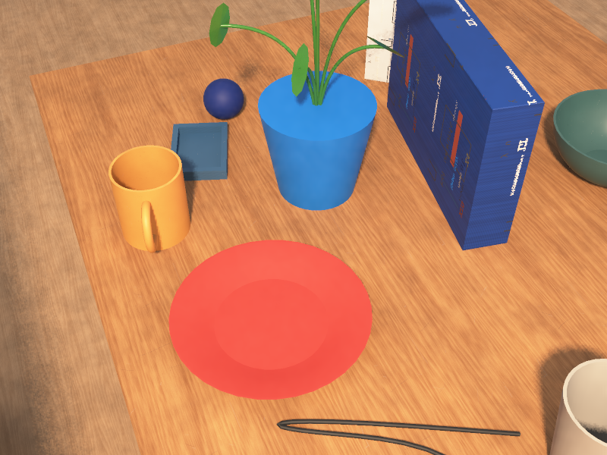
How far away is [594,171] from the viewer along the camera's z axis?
0.908m

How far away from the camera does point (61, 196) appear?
2.129 m

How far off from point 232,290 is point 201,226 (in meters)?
0.115

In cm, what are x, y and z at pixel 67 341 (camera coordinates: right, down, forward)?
(-55.6, 26.9, 176.8)

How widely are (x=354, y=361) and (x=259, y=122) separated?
0.436m

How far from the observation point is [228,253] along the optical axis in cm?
85.1

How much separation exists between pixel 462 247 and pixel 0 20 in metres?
2.498

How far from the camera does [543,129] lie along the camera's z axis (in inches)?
41.21

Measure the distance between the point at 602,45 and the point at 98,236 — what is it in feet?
2.761

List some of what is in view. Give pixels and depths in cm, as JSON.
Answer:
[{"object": "plate", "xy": [270, 319], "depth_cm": 80.3}]

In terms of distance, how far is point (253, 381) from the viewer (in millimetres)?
739

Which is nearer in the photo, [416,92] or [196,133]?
[416,92]

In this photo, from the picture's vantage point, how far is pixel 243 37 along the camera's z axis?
1.222 metres

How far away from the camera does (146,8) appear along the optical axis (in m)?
2.894

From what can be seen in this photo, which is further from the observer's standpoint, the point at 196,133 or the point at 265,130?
the point at 196,133

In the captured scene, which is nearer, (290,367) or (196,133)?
(290,367)

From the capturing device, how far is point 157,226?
85.5 cm

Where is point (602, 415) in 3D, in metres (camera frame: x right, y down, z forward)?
(0.269, 0.169, 0.675)
